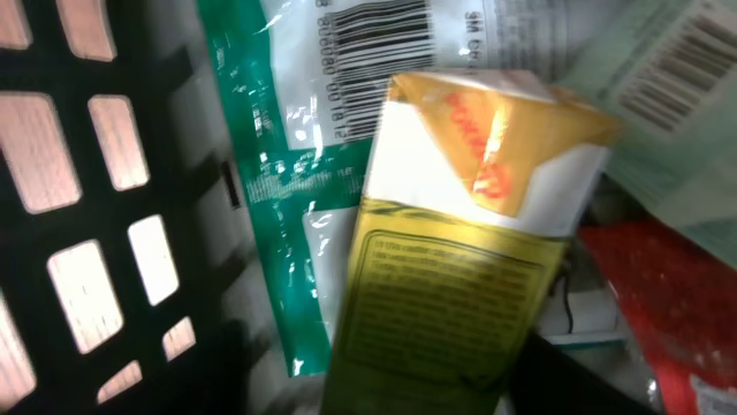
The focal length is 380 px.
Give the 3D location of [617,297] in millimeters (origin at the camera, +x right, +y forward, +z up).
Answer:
(77, 116, -28)

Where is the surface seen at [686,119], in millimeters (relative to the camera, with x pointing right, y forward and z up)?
(69, 81, 19)

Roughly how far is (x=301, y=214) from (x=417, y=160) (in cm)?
6.5

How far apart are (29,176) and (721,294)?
168mm

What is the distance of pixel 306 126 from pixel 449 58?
0.147 feet

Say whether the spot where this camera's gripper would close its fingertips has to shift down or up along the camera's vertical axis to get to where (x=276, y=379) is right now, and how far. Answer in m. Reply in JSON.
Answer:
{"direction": "down", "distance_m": 0.035}

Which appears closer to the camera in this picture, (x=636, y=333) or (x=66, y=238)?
(x=66, y=238)

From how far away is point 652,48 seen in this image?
8.4 centimetres

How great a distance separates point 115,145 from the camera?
0.101 meters

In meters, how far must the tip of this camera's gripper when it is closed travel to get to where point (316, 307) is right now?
0.041

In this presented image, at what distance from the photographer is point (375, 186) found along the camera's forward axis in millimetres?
65

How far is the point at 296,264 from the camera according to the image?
12.6cm

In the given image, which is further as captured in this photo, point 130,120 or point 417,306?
point 130,120

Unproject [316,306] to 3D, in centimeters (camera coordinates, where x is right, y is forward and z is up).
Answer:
(-1.9, 13.2, -3.4)

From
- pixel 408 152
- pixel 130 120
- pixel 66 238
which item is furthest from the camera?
pixel 130 120

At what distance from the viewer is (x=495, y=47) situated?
10.2 centimetres

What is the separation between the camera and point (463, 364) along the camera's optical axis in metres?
0.073

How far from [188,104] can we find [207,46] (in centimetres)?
1.9

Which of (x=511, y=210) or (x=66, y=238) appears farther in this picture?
(x=66, y=238)

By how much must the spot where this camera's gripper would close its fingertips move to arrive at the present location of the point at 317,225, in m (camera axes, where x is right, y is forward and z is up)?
(-0.016, 0.024, 0.028)

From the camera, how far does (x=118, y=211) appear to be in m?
0.100

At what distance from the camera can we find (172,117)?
11.8cm

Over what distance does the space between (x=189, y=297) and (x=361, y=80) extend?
0.292 ft

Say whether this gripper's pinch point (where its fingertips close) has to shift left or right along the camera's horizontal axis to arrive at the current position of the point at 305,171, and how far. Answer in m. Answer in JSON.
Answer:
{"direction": "left", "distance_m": 0.019}

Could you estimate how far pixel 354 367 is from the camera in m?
0.075

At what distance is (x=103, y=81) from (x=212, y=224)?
0.052 m

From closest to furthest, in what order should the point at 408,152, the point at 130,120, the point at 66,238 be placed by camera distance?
the point at 408,152, the point at 66,238, the point at 130,120
